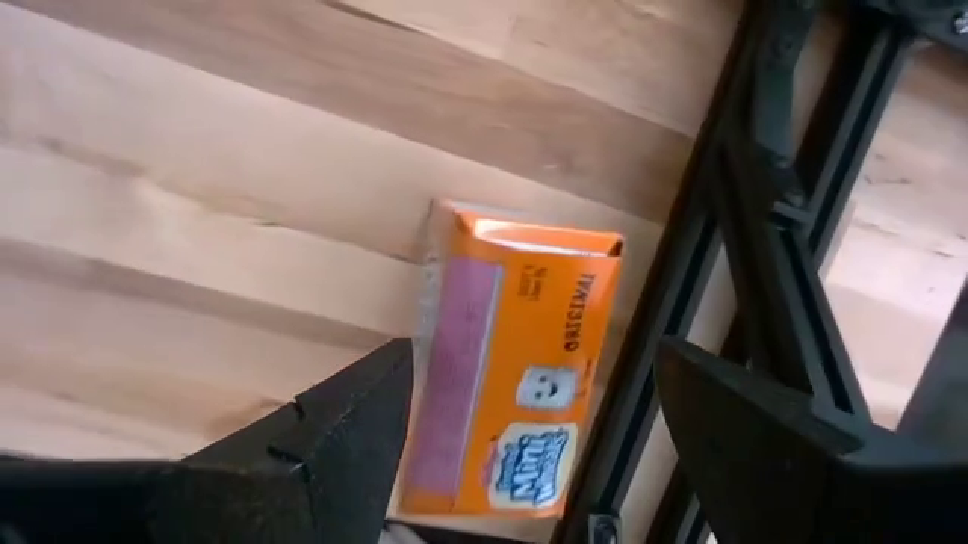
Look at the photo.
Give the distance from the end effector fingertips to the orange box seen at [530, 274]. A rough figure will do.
2 centimeters.

